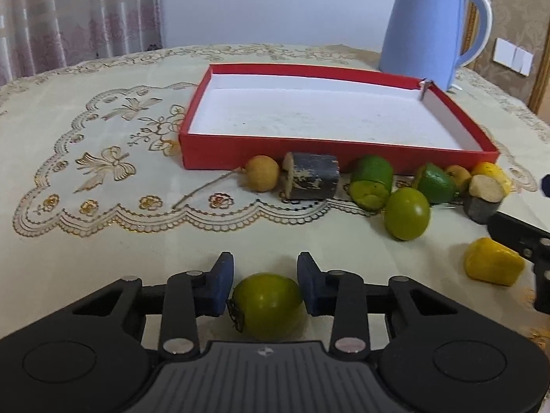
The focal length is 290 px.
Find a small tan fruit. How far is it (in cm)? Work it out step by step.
Position in the image: (263, 173)
Edges: (262, 155), (262, 192)
Size in pixels = 192 - 155 = 37 px
Real size ≈ 2.7 cm
Distance from the camera = focal length · real size / size in pixels = 290 · 2.7 / 37 = 21.2 cm
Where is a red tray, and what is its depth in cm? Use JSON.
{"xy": [338, 154], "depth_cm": 22.1}
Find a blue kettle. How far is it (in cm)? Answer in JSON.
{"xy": [428, 26], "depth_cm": 39.3}
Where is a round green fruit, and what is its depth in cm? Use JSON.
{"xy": [268, 305], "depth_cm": 11.7}
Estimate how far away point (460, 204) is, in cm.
22.2
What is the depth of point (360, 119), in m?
0.322
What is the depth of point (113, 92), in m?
0.372
